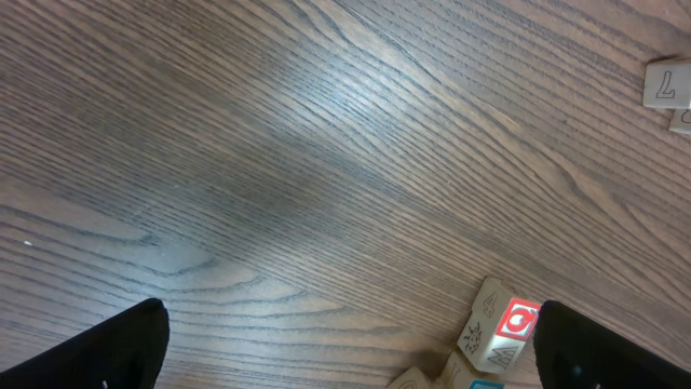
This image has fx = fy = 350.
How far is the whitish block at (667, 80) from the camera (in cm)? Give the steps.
True size ≈ 3.0 cm
Edge pixels: (667, 61), (667, 107)
Size in pixels = 107 - 61 = 46 px
Depth = focal length × true size / size in pixels = 350 × 3.0 / 46 = 22.8 cm
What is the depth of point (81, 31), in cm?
16.8
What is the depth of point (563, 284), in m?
0.283
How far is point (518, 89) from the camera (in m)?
0.225
